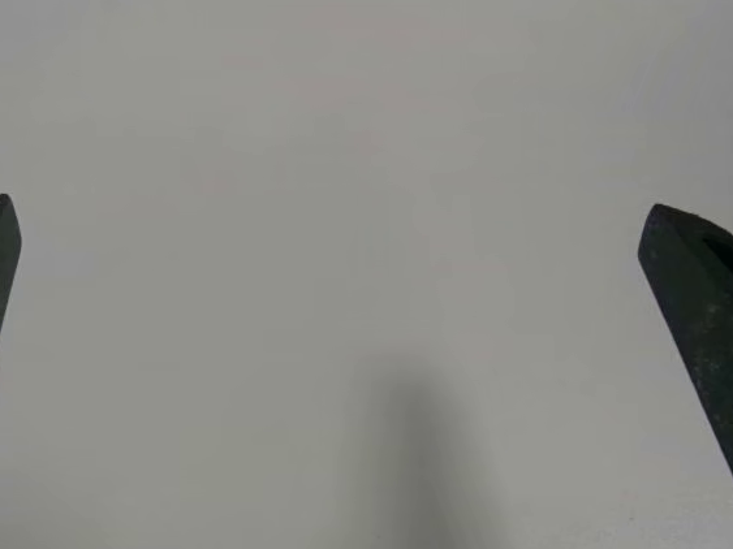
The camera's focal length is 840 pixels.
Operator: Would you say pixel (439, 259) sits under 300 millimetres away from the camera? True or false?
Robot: true
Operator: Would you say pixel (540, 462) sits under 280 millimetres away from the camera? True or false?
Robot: true
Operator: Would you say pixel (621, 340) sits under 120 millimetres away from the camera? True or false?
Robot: false
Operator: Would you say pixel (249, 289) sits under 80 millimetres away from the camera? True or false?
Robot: false
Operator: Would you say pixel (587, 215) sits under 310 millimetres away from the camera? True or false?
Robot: true
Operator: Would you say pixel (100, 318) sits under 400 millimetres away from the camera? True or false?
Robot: true
